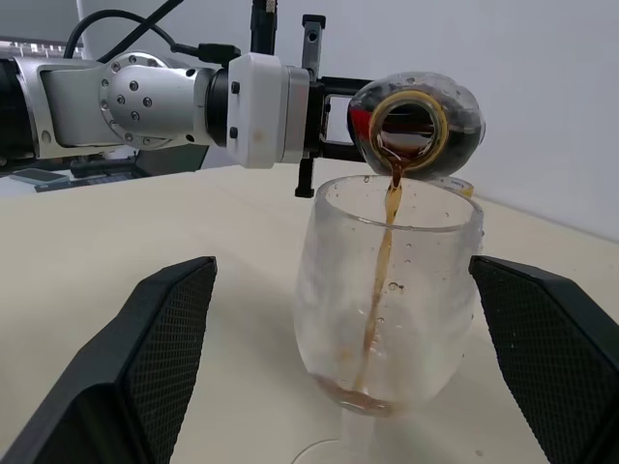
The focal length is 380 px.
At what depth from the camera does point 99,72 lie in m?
0.219

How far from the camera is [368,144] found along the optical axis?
16.7 cm

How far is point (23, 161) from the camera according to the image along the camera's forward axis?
0.746 ft

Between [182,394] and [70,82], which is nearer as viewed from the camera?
[182,394]

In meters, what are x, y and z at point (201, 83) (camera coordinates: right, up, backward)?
(-0.058, 0.083, -0.213)

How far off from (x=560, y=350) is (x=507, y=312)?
0.018 metres

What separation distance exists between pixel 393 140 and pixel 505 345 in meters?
0.096

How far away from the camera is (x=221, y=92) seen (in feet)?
0.693

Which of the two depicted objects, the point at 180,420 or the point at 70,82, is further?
the point at 70,82

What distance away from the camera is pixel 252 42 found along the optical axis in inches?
8.64

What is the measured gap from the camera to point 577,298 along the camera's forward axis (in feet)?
0.234

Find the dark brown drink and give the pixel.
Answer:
[388,218]

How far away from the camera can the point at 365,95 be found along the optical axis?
0.167m

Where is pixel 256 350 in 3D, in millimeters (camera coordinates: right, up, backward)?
(-37, -92, -296)

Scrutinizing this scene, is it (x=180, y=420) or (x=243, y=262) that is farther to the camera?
(x=243, y=262)

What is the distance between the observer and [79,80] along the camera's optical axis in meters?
0.221

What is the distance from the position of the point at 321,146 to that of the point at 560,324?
16.7 centimetres
